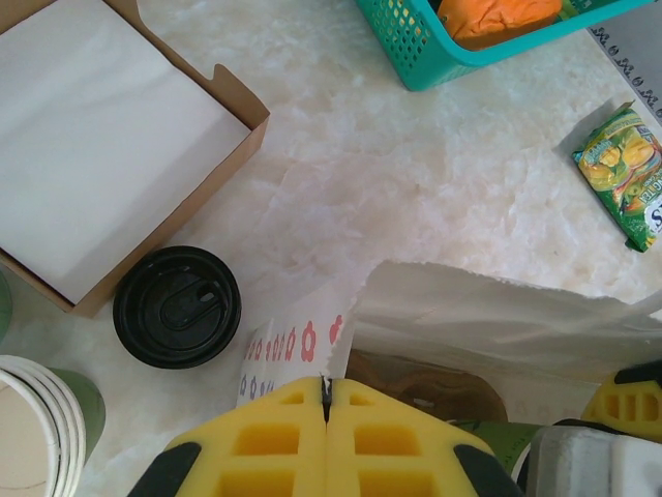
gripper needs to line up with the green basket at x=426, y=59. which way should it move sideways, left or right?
right
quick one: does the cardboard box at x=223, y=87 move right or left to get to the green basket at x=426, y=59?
right
